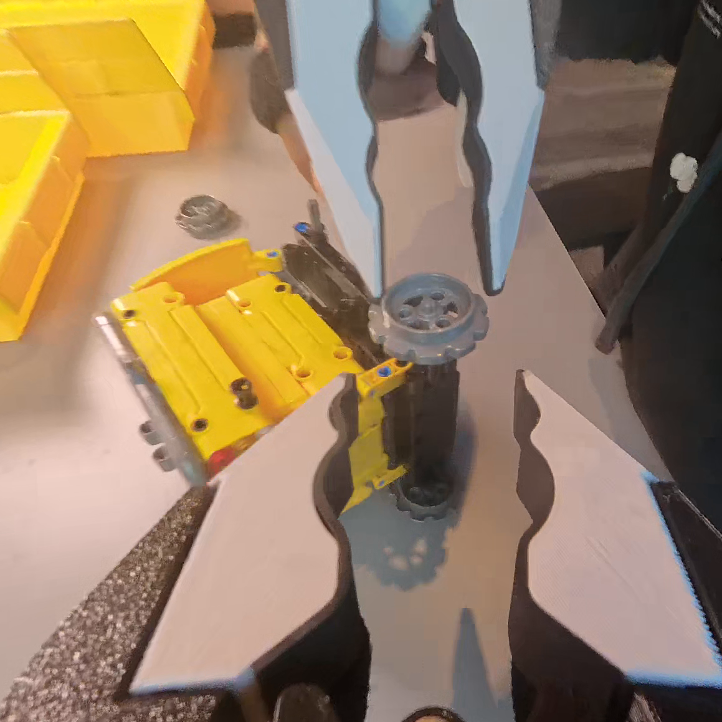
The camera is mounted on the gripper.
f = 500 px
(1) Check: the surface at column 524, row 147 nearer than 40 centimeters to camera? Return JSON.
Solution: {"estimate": true}
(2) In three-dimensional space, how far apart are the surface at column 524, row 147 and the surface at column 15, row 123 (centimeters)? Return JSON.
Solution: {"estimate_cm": 44.2}
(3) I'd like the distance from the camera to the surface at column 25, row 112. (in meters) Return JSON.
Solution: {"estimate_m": 0.463}
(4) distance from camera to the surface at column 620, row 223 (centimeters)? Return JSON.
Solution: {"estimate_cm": 49.1}
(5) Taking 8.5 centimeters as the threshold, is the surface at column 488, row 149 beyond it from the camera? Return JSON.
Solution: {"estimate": true}
